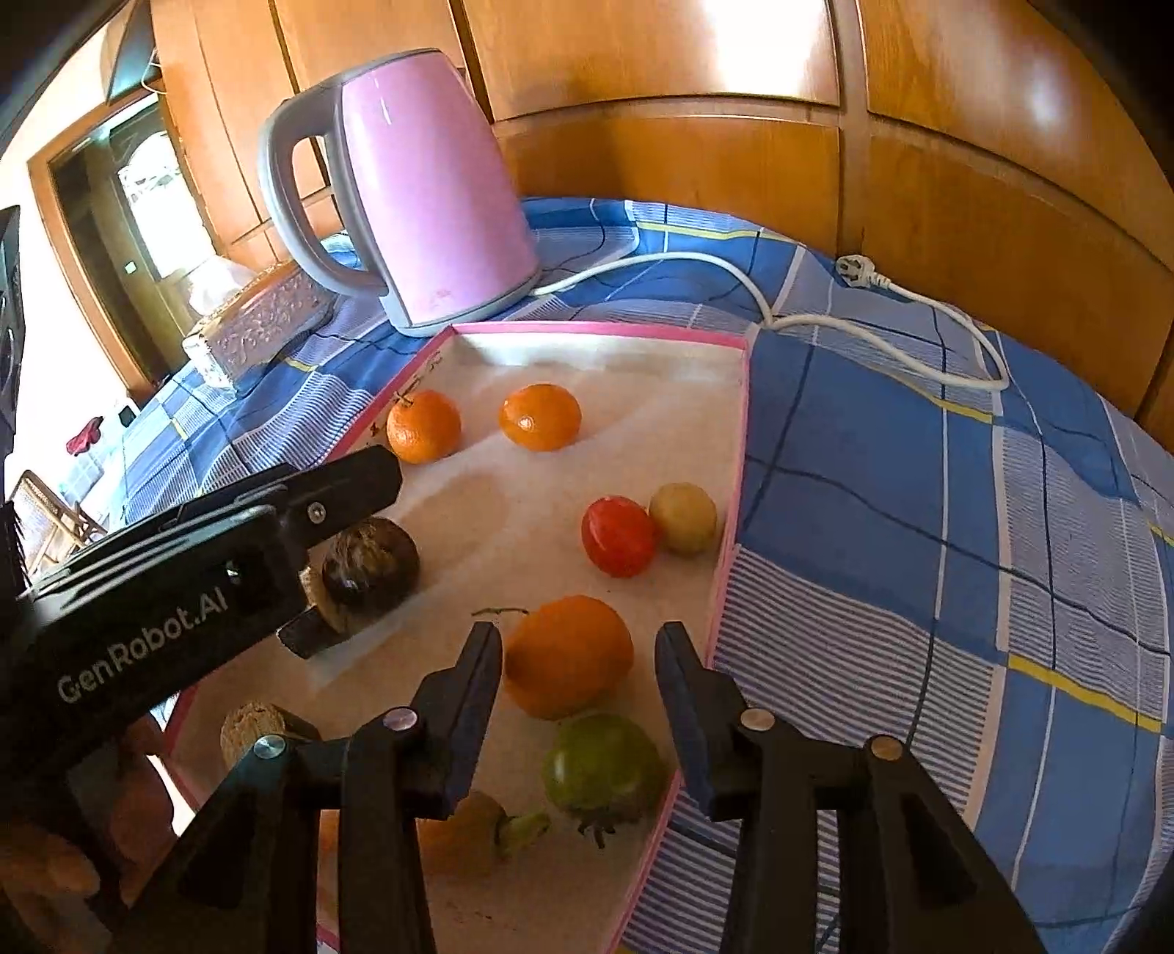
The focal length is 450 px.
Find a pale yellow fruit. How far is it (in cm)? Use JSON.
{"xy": [682, 511], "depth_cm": 16.0}
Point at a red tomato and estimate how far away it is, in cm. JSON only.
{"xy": [617, 528], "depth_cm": 15.8}
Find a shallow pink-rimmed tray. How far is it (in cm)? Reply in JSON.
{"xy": [491, 514], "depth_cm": 19.9}
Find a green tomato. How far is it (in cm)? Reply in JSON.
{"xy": [605, 773], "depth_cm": 10.2}
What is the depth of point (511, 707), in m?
0.144
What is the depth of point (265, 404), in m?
0.352
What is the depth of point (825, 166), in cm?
25.5
